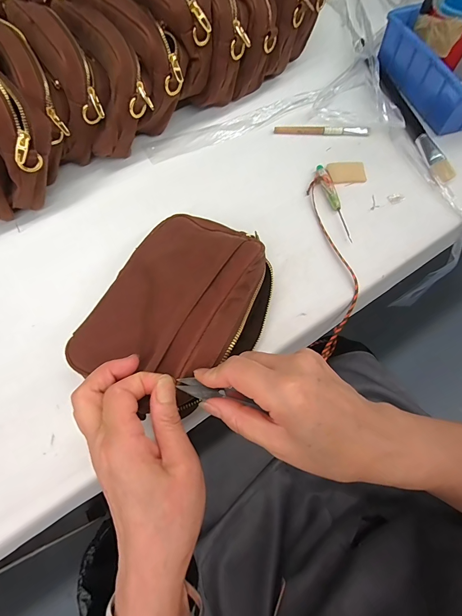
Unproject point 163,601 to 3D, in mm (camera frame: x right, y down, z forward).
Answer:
(-38, 168, 183)

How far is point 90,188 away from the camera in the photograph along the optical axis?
41.8 cm

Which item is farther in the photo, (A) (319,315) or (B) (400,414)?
(A) (319,315)

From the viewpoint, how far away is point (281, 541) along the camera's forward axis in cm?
38.6

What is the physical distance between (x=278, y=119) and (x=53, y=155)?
299mm

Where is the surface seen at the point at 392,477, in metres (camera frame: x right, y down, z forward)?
(0.101, 0.107, 0.201)

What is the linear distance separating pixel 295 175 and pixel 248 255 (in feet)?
0.63

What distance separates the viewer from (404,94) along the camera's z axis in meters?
0.47

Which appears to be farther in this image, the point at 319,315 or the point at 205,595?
the point at 205,595

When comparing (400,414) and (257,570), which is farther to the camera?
(257,570)

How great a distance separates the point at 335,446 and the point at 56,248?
1.201 feet

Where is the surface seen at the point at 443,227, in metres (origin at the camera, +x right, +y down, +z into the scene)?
(0.250, -0.095, 0.377)

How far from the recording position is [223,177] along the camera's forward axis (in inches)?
16.66

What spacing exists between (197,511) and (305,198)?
1.147 ft

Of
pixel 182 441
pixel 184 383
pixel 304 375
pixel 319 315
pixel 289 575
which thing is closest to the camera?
pixel 304 375

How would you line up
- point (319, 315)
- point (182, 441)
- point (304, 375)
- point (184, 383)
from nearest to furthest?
point (304, 375) → point (182, 441) → point (184, 383) → point (319, 315)

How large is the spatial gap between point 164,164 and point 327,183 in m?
0.22

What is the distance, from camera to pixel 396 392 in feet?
1.65

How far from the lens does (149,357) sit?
0.827 ft

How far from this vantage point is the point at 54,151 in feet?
1.25

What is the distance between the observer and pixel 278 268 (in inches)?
14.07

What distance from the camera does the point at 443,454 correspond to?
224mm

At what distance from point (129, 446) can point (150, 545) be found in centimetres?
5.6
